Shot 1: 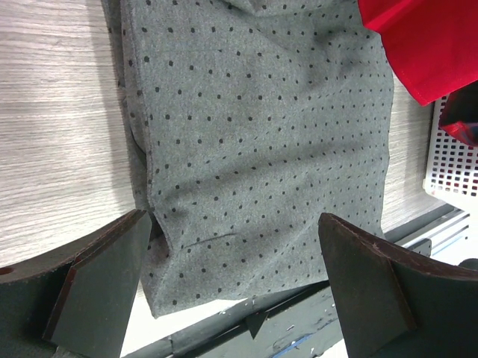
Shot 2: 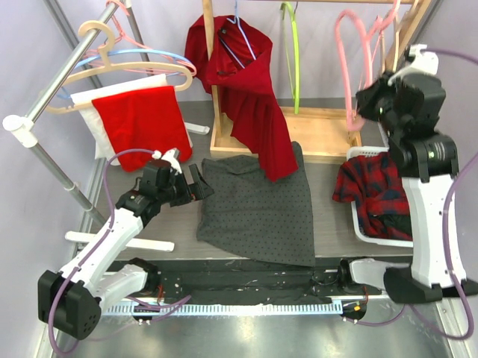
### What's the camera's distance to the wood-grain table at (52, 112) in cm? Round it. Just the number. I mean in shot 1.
21

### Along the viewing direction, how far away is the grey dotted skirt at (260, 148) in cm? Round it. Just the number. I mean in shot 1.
31

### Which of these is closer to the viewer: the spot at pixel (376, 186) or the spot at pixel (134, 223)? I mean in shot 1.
spot at pixel (134, 223)

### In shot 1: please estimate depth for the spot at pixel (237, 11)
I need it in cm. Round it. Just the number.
27

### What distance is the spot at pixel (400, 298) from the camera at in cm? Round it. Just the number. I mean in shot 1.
8

